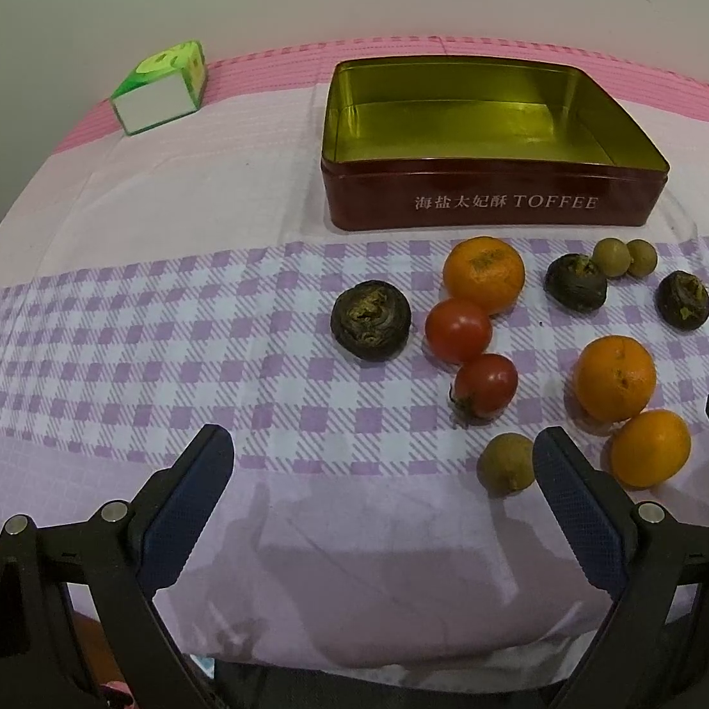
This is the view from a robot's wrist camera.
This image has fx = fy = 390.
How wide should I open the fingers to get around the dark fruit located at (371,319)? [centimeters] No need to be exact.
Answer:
4 cm
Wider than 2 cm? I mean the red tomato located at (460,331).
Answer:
yes
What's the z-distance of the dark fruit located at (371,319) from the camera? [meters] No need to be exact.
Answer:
0.18 m
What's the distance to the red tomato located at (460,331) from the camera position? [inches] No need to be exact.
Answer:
7 in
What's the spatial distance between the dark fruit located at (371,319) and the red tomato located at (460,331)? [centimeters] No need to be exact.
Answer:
4 cm
